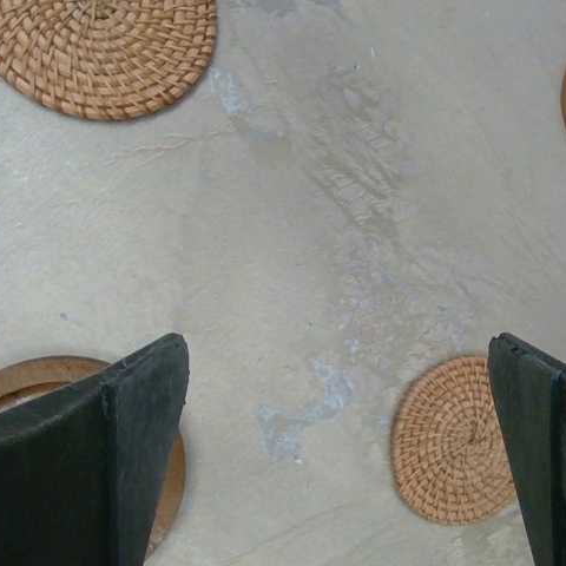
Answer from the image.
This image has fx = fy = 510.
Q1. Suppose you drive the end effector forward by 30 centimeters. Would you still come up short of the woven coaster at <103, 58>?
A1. No.

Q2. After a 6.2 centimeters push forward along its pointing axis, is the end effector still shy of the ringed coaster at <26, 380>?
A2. No.

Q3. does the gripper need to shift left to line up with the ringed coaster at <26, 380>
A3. Yes.

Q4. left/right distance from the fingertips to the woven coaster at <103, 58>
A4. Should be 10.8 centimeters left.

